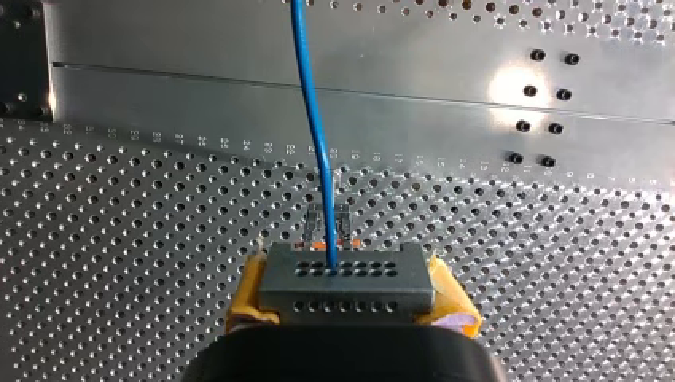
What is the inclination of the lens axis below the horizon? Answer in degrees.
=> 74 deg
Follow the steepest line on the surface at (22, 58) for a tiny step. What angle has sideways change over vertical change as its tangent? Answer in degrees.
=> 89 deg
